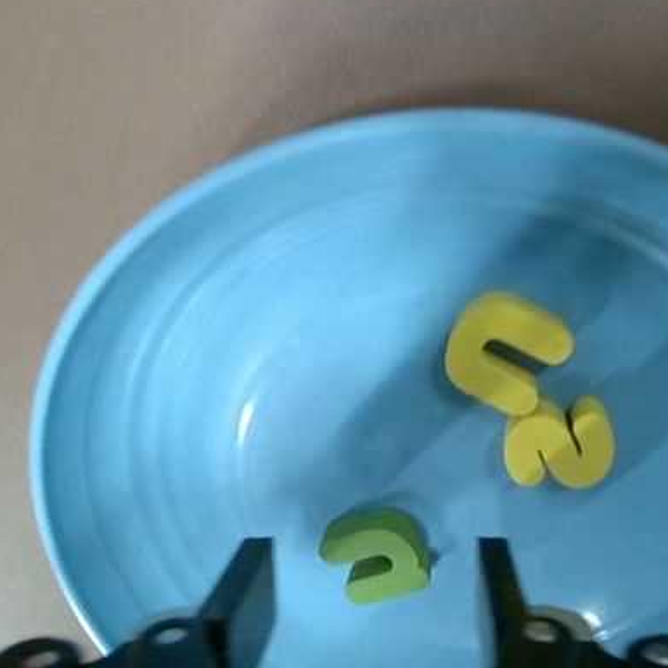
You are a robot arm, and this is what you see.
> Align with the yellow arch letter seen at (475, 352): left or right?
right
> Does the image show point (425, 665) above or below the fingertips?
below
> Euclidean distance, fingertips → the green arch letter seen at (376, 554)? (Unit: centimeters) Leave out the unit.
0.8
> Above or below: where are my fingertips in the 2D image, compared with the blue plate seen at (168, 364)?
below
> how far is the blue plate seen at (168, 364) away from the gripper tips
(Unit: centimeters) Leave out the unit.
7.0
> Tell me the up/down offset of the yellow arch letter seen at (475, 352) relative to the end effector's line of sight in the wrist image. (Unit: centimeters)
up by 5.7
